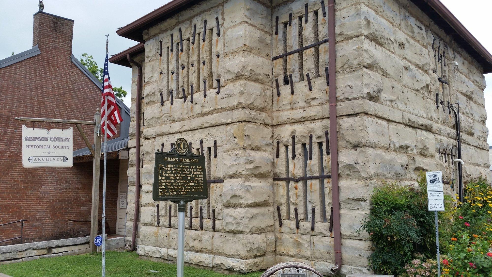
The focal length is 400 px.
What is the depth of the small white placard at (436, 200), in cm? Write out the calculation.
Edges: (435, 191), (435, 211)
Actual size ≈ 31.1 cm
Size in pixels = 211 − 191 = 20 px
Depth = focal length × actual size / size in pixels = 400 × 31.1 / 20 = 622.0 cm
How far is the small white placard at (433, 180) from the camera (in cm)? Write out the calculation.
Edges: (434, 171), (434, 191)
Actual size ≈ 31.5 cm
Size in pixels = 191 − 171 = 20 px
Depth = focal length × actual size / size in pixels = 400 × 31.5 / 20 = 630.0 cm
